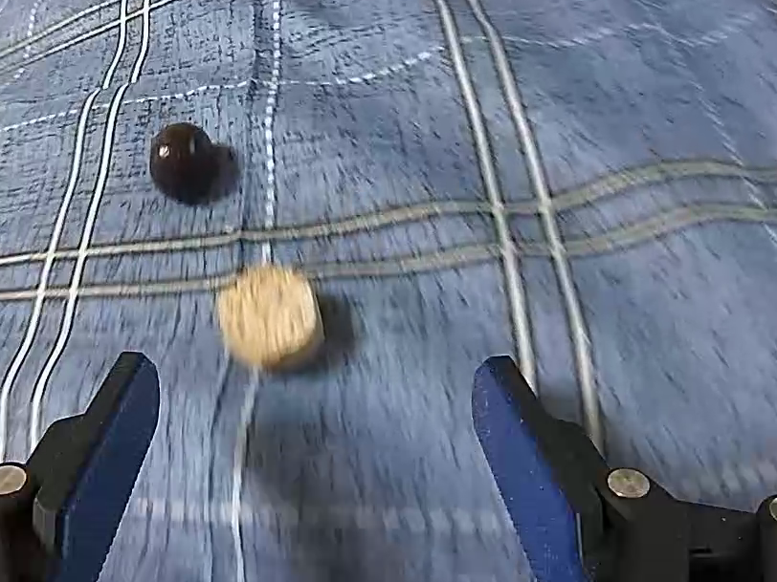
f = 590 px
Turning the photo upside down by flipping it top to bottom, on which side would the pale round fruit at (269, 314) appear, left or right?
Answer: left
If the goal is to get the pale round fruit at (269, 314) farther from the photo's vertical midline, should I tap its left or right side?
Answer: right
